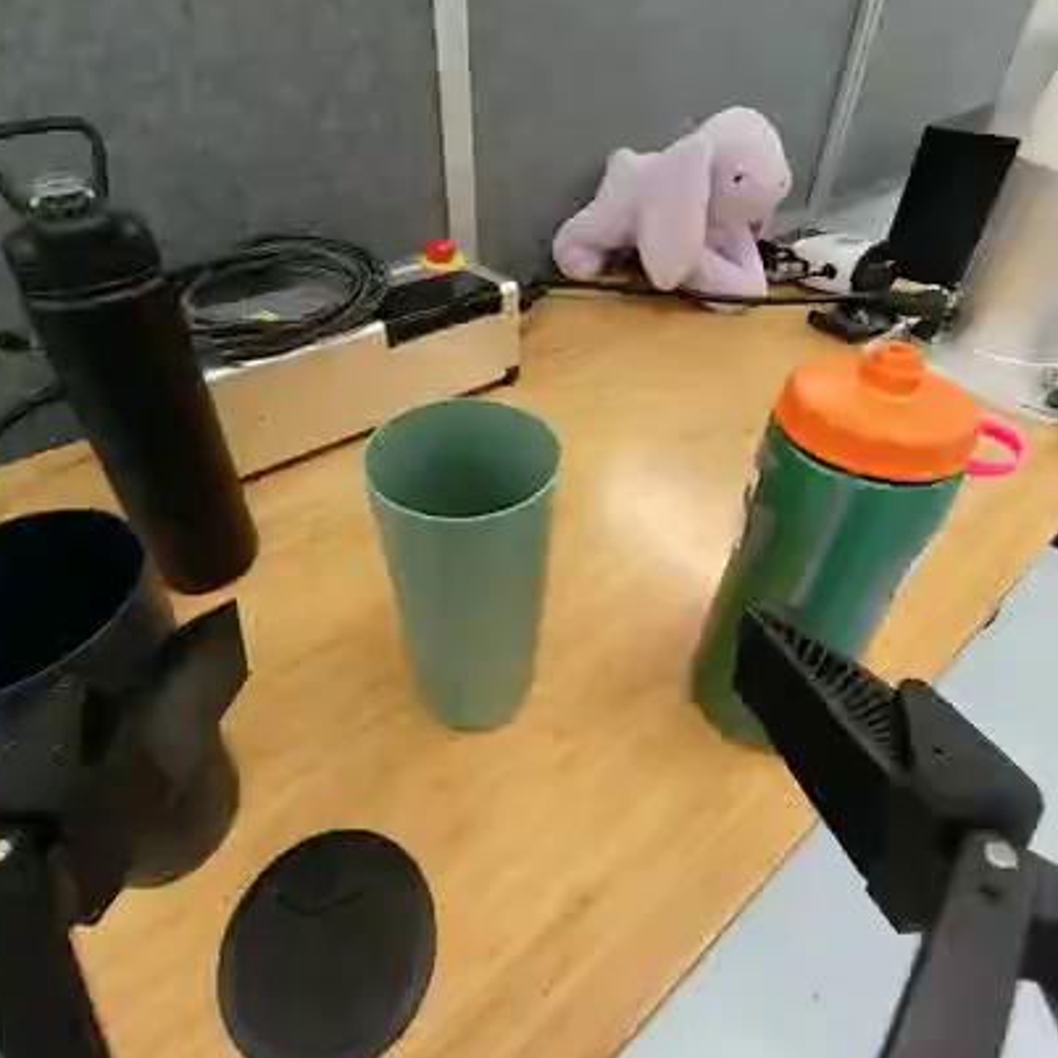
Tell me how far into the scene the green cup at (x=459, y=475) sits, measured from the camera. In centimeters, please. 33.0 centimeters
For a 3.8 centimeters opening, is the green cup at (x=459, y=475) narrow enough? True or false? false
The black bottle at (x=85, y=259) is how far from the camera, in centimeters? 30.1 centimeters
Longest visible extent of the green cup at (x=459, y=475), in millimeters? 173 millimeters
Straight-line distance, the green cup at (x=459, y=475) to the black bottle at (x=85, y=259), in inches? 8.2 inches
